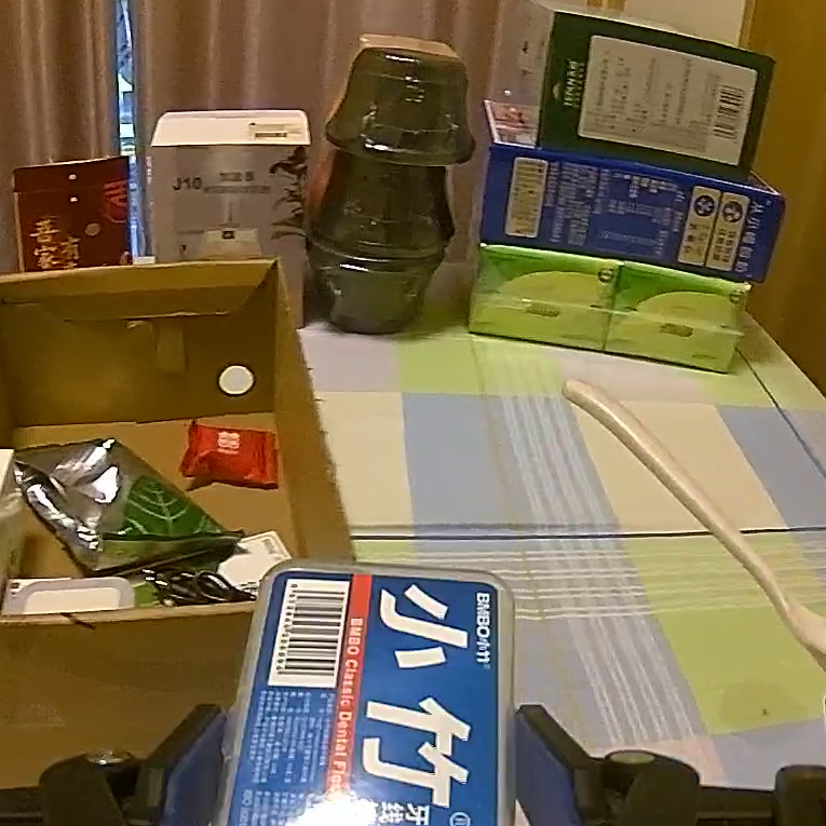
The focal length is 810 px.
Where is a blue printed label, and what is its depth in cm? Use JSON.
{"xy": [362, 811], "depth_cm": 13.0}
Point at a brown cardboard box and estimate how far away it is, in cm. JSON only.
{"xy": [85, 353], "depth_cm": 55.3}
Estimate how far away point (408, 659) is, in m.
0.151
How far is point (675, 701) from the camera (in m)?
0.433
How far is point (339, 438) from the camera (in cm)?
60.5
